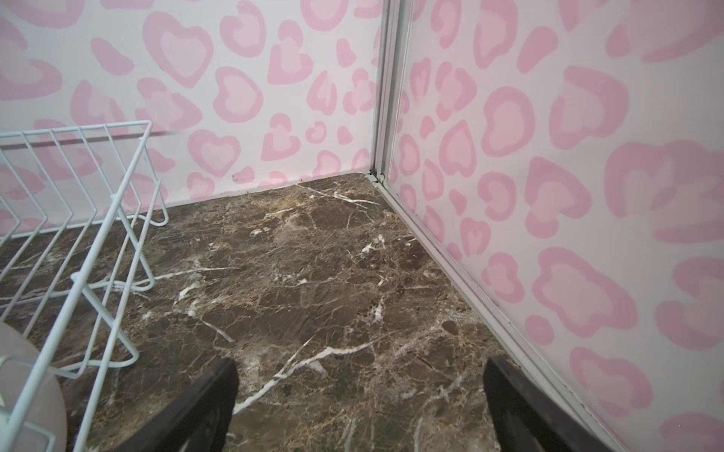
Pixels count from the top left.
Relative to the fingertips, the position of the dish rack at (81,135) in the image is higher.
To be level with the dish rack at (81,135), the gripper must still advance 27 centimetres.
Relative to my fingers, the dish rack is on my left.
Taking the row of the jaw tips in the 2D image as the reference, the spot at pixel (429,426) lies below it.
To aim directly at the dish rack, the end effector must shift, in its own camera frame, up.
